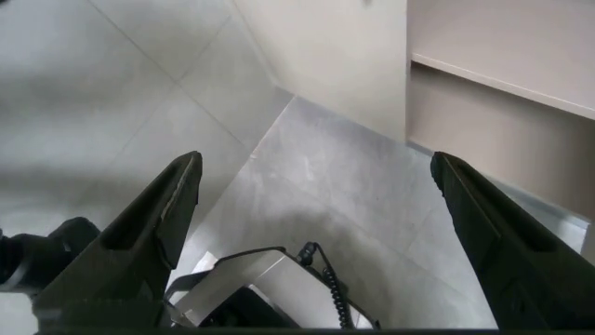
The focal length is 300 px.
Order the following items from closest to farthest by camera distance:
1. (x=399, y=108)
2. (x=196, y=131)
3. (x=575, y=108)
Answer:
1. (x=575, y=108)
2. (x=399, y=108)
3. (x=196, y=131)

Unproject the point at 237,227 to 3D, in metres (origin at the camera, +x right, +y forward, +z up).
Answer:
(-0.187, 0.956, -0.193)

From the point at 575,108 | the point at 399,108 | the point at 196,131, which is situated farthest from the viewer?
the point at 196,131

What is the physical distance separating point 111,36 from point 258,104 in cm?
43.4

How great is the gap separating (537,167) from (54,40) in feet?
3.035

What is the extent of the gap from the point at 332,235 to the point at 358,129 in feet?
1.064

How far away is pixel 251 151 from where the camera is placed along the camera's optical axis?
3.247ft

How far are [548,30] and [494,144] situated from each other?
274 millimetres

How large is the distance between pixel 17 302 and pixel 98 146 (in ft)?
1.151

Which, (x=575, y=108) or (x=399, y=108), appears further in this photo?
(x=399, y=108)

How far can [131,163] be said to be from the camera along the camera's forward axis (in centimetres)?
69.1

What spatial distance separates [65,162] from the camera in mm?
583

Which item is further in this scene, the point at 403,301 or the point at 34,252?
the point at 403,301

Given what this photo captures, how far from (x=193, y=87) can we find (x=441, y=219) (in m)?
0.688

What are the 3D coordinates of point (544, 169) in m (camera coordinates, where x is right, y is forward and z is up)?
(0.514, 0.626, -0.007)

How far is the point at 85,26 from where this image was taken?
19.54 inches

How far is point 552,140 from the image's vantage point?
0.637 meters

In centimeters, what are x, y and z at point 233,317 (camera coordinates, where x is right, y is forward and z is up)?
(-14.3, 68.1, -34.2)

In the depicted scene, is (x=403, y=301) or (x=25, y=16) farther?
(x=403, y=301)

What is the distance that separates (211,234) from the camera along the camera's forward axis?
97.9 centimetres

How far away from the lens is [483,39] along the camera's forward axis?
0.485 metres

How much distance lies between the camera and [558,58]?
438 millimetres

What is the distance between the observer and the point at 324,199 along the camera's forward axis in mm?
887
